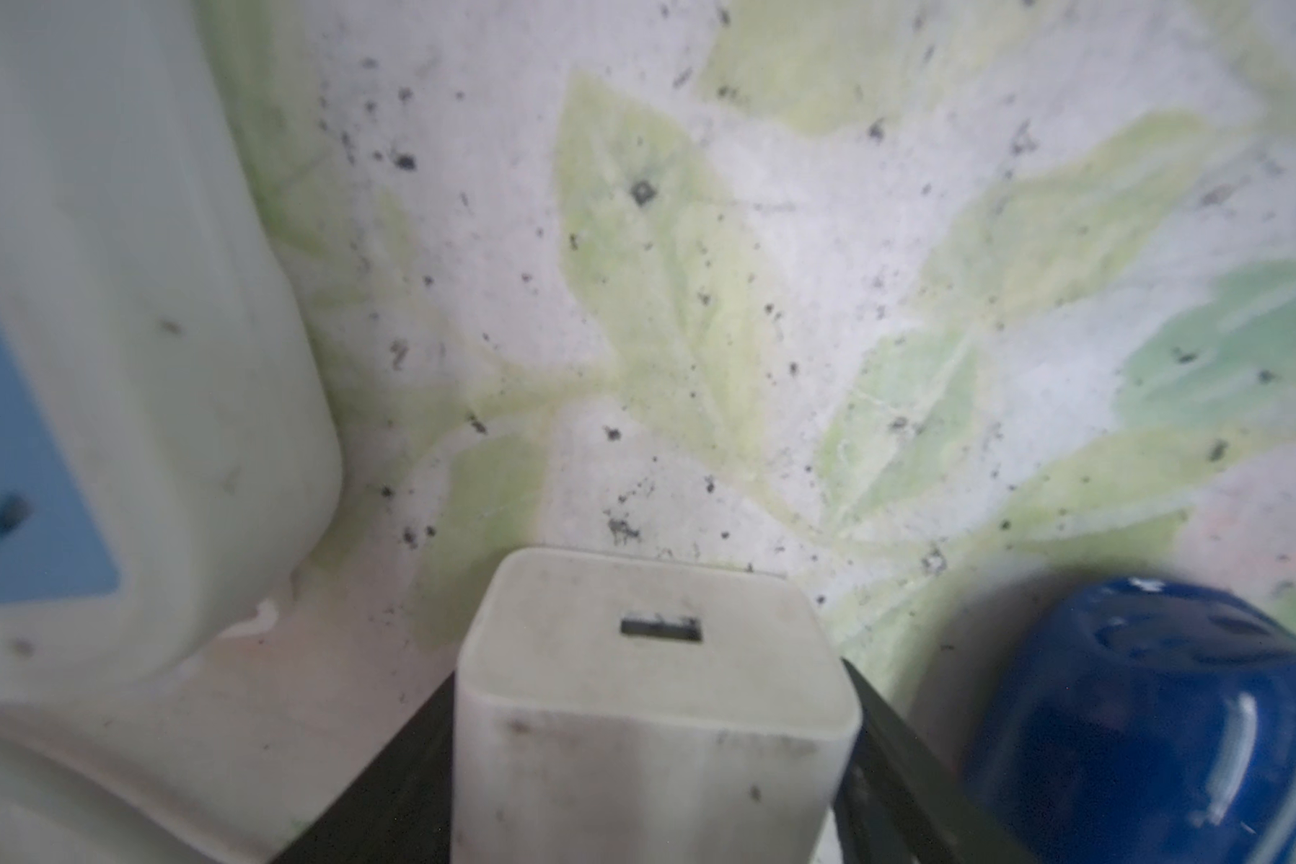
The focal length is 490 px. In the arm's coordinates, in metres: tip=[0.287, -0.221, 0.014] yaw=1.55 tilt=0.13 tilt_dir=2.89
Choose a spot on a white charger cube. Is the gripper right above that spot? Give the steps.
White charger cube: at (657, 724)
Going straight down, the gripper lands at: (660, 669)
Offset right in the picture ≈ -0.002 m
Offset up in the picture ≈ 0.025 m, after correcting for the viewing angle (in raw pixels, the point is below the landing spot)
Picture right, in the arm's axes = (cos(yaw), sin(yaw)) = (cos(1.55), sin(1.55)) = (0.021, 1.000)
Picture up, in the arm's axes = (-sin(yaw), cos(yaw)) = (-1.000, 0.021)
Move = offset right × picture right + offset up × picture up = -0.002 × (0.021, 1.000) + 0.025 × (-1.000, 0.021) = (-0.025, -0.001) m
Goal = tip + move = (0.287, -0.221) + (-0.025, -0.001) = (0.262, -0.222) m
Distance to move = √((-0.025)² + (-0.001)²) = 0.025 m
Lined up (within 0.02 m)? 0.025 ≥ 0.02, so no
